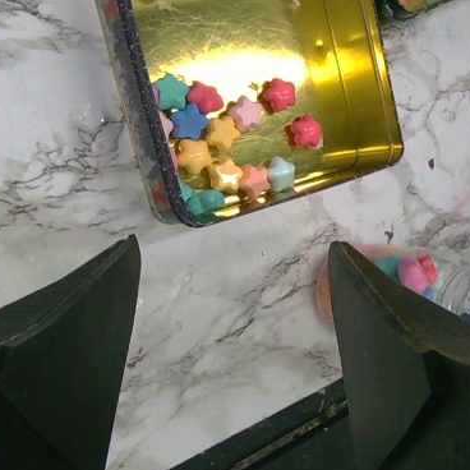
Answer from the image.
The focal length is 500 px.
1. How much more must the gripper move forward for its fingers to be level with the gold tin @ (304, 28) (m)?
The gold tin @ (304, 28): 0.247 metres.
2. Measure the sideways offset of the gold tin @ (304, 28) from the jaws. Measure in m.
I'd say 0.043 metres to the right.
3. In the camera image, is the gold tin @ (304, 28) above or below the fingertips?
In the camera image, the gold tin @ (304, 28) is above the fingertips.
